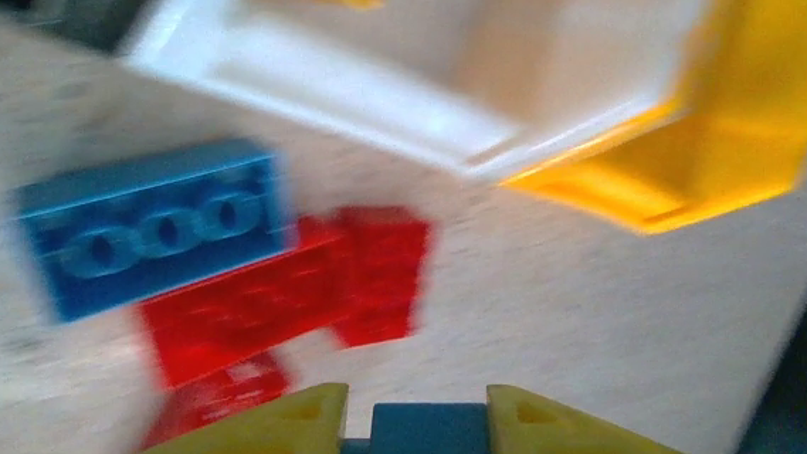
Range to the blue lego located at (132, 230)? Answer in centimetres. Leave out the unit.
14.0
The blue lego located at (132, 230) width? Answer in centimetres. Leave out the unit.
3.6
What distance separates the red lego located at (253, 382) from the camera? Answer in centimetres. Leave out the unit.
18.1
